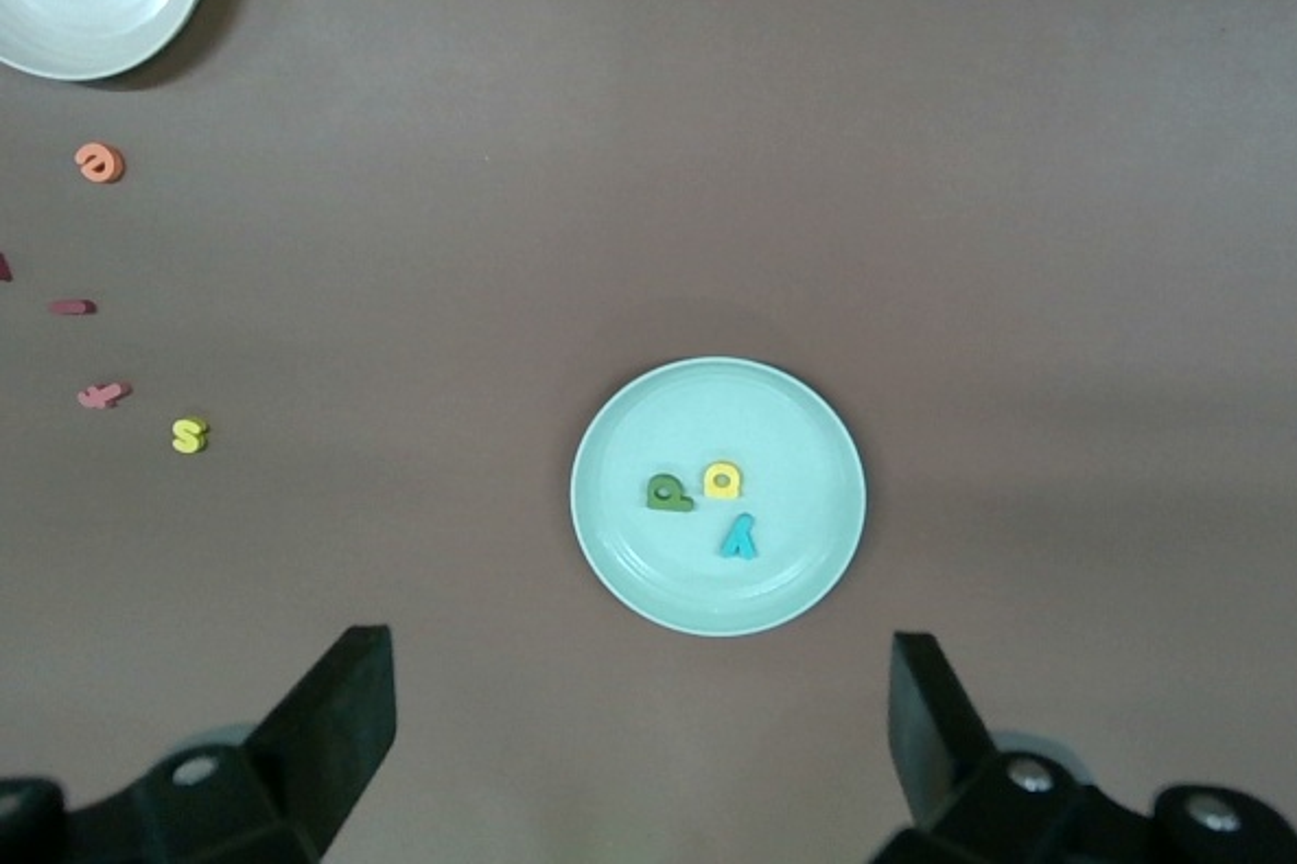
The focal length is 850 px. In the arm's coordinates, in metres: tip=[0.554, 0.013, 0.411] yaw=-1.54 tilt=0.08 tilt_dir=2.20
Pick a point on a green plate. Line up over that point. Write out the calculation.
Green plate: pixel (814, 471)
Spot straight below the gripper: (724, 331)
Gap right in the image ≈ 0.062 m
Gap up in the image ≈ -0.097 m
Image right, in the arm's axes = (cos(yaw), sin(yaw)) = (cos(-1.54), sin(-1.54)) = (0.031, -1.000)
Image up, in the arm's axes = (-sin(yaw), cos(yaw)) = (1.000, 0.031)
Move = gap right · image right + gap up · image up = 0.062 · (0.031, -1.000) + (-0.097) · (1.000, 0.031) = (-0.095, -0.065) m
Goal = tip + move = (0.554, 0.013) + (-0.095, -0.065) = (0.459, -0.052) m
Length of the move = √((-0.095)² + (-0.065)²) = 0.115 m
Lined up already (within 0.02 m)? 0.115 ≥ 0.02, so no
